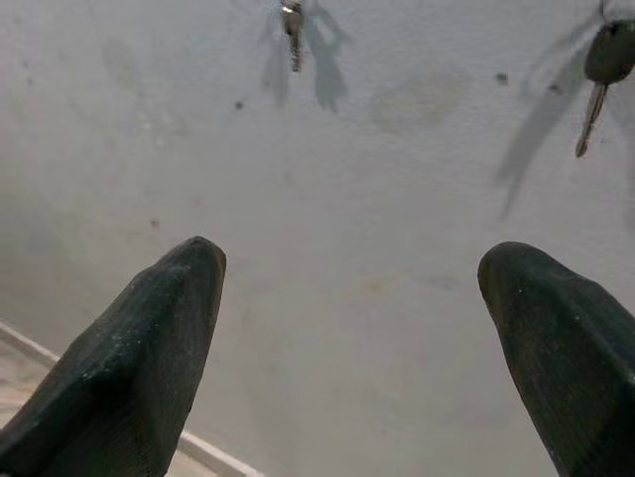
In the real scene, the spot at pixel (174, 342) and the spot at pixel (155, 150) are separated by 49.0 cm, point to point.
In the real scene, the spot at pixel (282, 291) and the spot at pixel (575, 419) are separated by 45.0 cm, point to point.
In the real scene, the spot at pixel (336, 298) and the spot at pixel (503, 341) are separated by 37.8 cm, point to point.
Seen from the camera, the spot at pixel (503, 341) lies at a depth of 9.2 cm.
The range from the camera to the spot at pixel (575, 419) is 6.7 cm.
